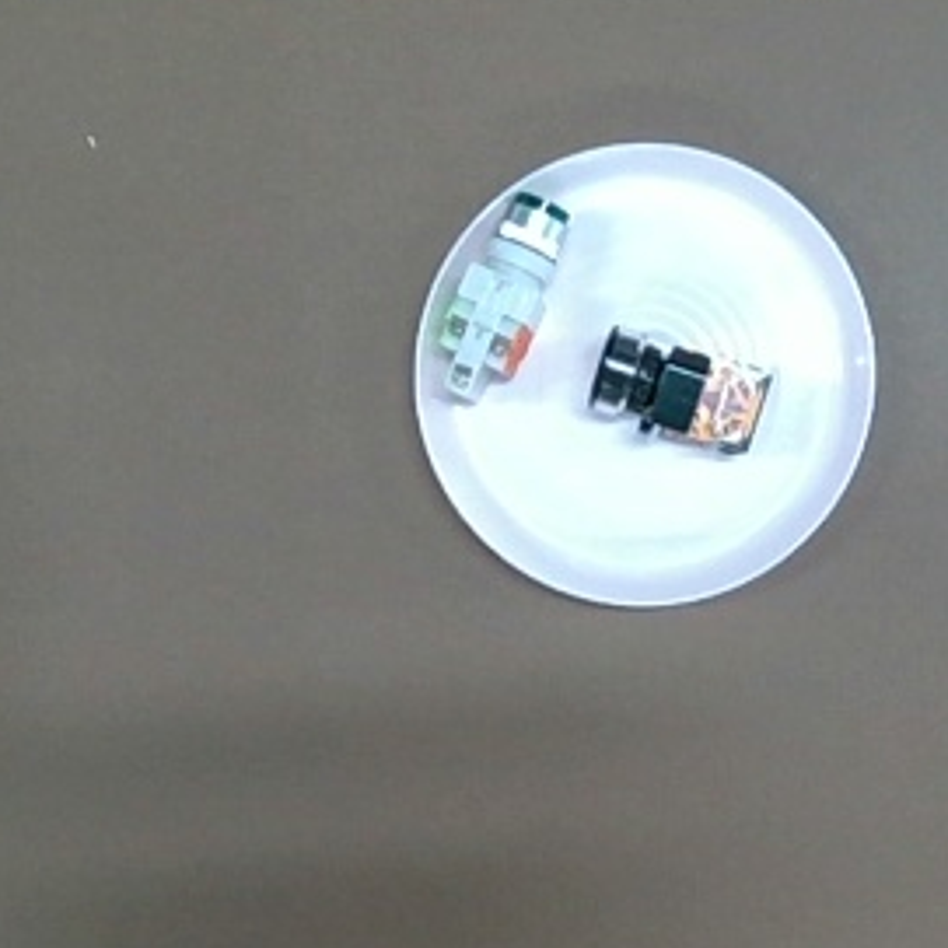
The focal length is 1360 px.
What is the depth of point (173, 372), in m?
0.56
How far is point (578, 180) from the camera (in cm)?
54.3
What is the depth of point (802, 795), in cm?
56.4
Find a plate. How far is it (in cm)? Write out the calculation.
Position in the image: (694, 250)
Opposite edges: (643, 145), (643, 606)
Apparent size = 606 - 145 = 461 px
Real size ≈ 18.5 cm
Depth = focal length * real size / apparent size = 1360 * 18.5 / 461 = 54.6 cm
